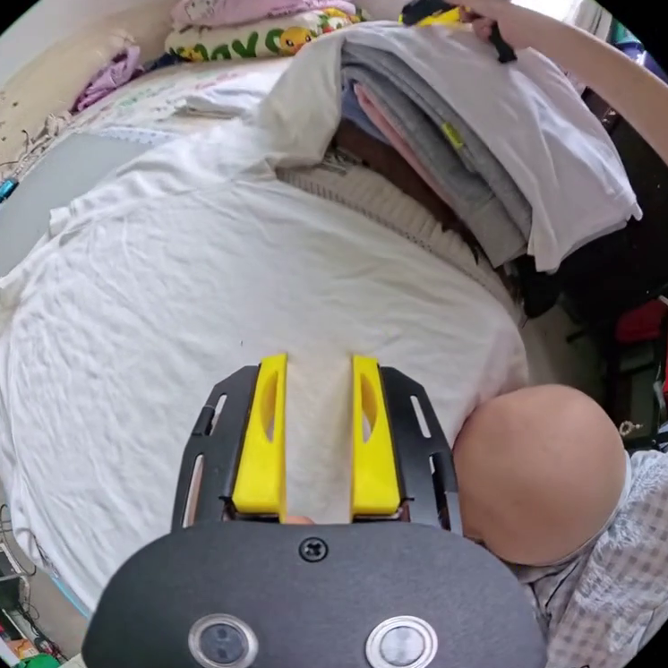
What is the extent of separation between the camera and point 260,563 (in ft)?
0.122

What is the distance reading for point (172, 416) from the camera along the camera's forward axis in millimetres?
172

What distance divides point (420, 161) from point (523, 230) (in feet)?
0.489

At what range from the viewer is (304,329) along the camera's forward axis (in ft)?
0.676

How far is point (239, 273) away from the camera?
0.723 ft

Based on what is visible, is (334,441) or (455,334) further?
(455,334)

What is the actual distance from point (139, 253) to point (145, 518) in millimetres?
271

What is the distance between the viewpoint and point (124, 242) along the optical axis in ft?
0.759

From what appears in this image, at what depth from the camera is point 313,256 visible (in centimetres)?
23.2

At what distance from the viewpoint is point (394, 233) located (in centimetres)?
25.3

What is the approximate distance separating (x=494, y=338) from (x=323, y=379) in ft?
0.572

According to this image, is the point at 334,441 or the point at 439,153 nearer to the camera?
the point at 334,441

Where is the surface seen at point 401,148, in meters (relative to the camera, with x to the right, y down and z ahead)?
(0.091, -0.244, 0.275)

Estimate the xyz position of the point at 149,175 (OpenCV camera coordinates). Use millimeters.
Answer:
(-275, -249, 275)

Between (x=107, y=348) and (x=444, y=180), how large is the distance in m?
0.411

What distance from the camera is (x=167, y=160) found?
0.299m

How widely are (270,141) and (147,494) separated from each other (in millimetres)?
484

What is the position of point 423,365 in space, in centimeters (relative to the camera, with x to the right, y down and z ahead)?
(7.6, 2.6, 20.4)

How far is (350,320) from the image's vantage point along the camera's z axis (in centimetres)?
21.2

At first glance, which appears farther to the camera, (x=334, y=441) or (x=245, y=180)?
(x=245, y=180)

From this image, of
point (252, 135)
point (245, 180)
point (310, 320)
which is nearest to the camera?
point (310, 320)

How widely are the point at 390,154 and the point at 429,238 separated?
0.483ft

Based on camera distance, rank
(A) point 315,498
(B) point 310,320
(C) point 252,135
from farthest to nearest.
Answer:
(C) point 252,135, (B) point 310,320, (A) point 315,498
